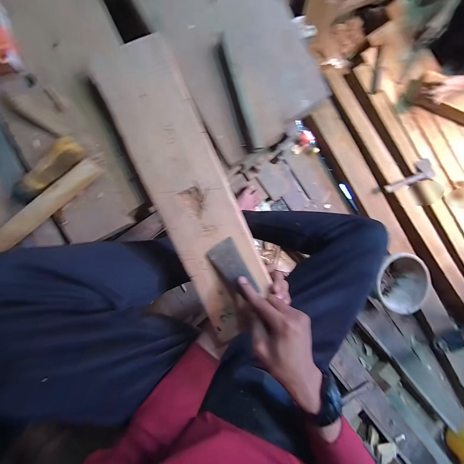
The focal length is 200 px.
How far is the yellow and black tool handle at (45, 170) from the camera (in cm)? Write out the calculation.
Edge pixels: (13, 194), (78, 142)
Physical size ≈ 12.3 cm
Apparent size = √((78 - 13)² + (194 - 142)²) = 83 px
Depth = focal length · physical size / apparent size = 200 · 12.3 / 83 = 29.6 cm
